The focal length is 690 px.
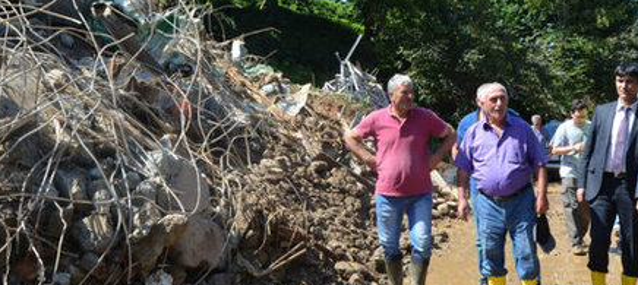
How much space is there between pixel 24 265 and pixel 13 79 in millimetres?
1313

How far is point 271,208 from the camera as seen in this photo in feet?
18.0

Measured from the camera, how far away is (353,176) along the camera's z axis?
7946 mm

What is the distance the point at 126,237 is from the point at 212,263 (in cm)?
76

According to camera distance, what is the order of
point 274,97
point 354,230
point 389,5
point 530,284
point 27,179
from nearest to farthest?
1. point 27,179
2. point 530,284
3. point 354,230
4. point 274,97
5. point 389,5

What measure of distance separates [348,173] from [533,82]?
51.7 feet

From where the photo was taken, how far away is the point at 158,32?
6.95 metres

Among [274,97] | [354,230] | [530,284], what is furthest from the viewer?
[274,97]

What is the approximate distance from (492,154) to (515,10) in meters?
31.5

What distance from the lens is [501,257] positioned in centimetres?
478

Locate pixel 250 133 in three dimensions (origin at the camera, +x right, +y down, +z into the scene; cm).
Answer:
(-69, -9, 695)

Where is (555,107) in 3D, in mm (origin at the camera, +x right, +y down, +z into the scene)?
(7534, -1126, 22259)

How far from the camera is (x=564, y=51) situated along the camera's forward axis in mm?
29605

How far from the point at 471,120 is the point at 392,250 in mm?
1608

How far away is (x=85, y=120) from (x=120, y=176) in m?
0.46

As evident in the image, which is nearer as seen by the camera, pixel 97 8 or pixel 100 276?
pixel 100 276

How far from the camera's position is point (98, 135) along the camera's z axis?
445 centimetres

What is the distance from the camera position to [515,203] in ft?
15.4

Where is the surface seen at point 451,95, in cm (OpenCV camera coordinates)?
(401, -142, 2103)

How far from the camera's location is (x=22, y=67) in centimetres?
439

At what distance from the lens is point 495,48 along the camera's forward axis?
20.9 metres

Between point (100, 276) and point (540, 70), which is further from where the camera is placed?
point (540, 70)

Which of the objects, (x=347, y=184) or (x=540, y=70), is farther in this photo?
(x=540, y=70)
